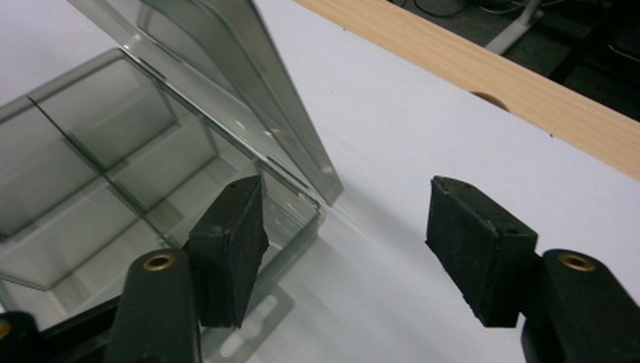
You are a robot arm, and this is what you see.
> Between the point at <622, 32> and the point at <33, 24>, what's closest to the camera?
The point at <33, 24>.
> Has the point at <338, 17> got more than 53 centimetres of space between it and the camera? Return a boolean.
False
> Report the depth value at the point at <224, 174>. Roughly is fine. Spell it out.
Twenty-three centimetres.
> Depth estimate for the point at <578, 156>, please. Roughly is fine. Spell it out.
Twenty-four centimetres.
> the depth at the point at <341, 145>? Roughly is fine. Spell it out.
Twenty-four centimetres.
> So how far away from us is the point at <396, 115> in this picture? Roughly is fine. Spell it out.
Twenty-six centimetres.
